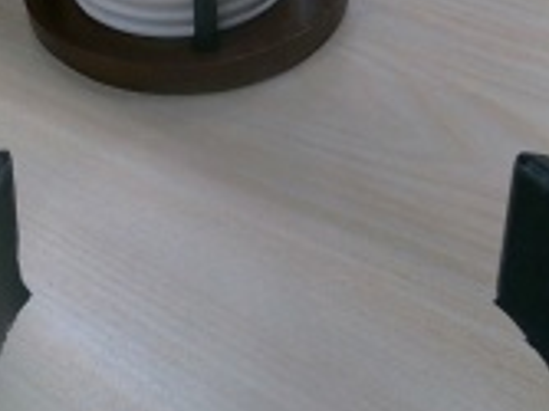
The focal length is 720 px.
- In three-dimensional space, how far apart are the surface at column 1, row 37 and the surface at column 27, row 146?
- Measured in 3D, the distance from the surface at column 1, row 37 to the surface at column 27, row 146 is 5.2 centimeters.
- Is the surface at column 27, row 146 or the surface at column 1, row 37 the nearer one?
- Looking at the surface at column 27, row 146 and the surface at column 1, row 37, what sits nearer the lens is the surface at column 27, row 146.
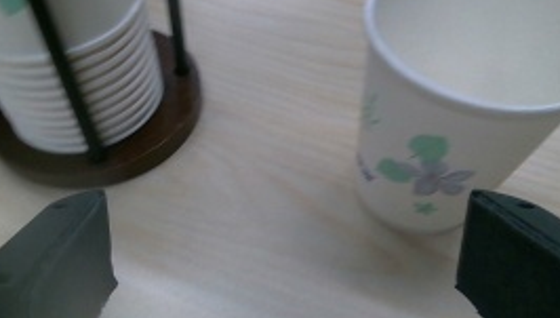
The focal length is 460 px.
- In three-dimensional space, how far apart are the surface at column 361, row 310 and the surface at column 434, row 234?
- Measured in 3D, the distance from the surface at column 361, row 310 to the surface at column 434, row 234 is 4.6 centimeters.
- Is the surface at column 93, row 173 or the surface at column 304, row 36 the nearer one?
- Looking at the surface at column 93, row 173 and the surface at column 304, row 36, what sits nearer the lens is the surface at column 93, row 173.
